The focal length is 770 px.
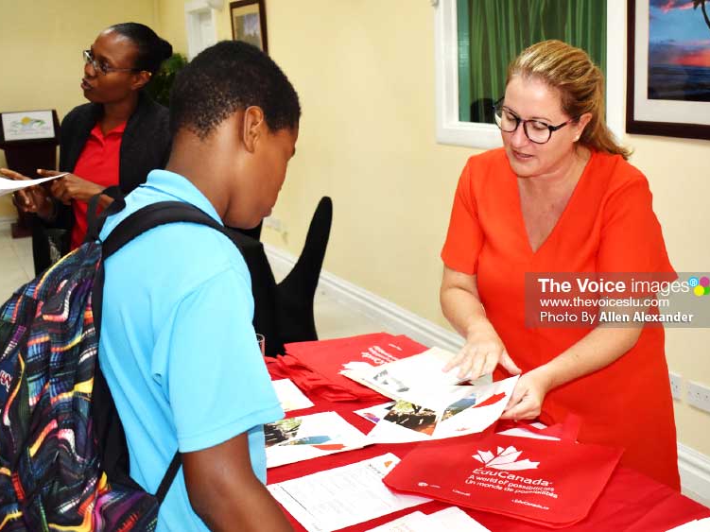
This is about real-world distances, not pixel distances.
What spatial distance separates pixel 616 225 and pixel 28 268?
6.03 m

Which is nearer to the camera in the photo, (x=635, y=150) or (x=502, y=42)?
(x=635, y=150)

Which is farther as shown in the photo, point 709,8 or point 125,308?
point 709,8

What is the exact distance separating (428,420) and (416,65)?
9.94ft

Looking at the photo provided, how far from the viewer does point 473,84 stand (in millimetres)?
3788

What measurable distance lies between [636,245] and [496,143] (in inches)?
76.7

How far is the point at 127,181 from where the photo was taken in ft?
8.42

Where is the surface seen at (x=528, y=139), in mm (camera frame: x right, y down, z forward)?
(390, -284, 1716)

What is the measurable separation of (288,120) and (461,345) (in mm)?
3053

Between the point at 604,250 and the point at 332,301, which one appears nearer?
the point at 604,250

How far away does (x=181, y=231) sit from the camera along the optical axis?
0.90m

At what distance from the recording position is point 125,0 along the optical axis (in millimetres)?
8851

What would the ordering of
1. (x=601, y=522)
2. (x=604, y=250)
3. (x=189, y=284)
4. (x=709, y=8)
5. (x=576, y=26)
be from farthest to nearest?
1. (x=576, y=26)
2. (x=709, y=8)
3. (x=604, y=250)
4. (x=601, y=522)
5. (x=189, y=284)

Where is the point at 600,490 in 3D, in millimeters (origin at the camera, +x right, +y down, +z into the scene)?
(408, 373, 1268)

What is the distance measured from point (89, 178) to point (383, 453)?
1672 millimetres

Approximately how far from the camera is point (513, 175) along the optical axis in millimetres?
1926

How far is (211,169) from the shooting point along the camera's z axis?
3.32ft

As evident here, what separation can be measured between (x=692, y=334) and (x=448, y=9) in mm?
1989

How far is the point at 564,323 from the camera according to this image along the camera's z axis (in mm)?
1824

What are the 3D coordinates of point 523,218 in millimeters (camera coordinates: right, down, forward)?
(415, -116, 1884)

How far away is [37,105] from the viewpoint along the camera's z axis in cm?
843

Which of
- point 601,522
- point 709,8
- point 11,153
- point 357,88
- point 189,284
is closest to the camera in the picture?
point 189,284

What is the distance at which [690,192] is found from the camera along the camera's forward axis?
8.67ft
